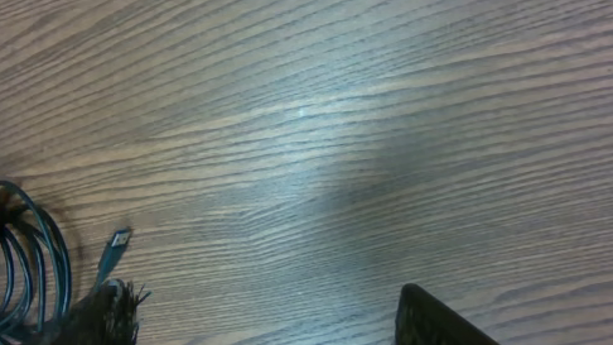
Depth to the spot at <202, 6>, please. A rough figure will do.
0.30 m
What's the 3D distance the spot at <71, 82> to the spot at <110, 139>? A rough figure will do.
0.06 m
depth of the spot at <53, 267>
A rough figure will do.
0.32 m
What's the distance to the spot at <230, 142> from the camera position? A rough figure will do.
0.31 m
